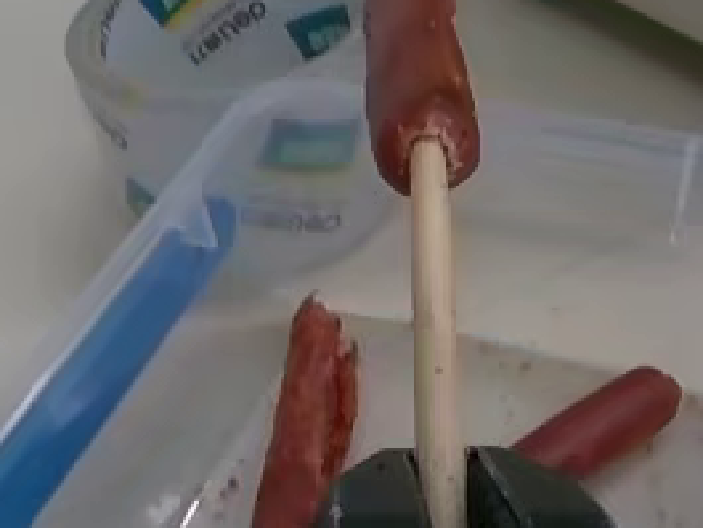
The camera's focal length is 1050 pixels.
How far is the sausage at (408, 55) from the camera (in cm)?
14.2
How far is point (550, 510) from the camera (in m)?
0.079
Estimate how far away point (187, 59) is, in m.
0.306
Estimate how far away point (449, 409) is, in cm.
10.0
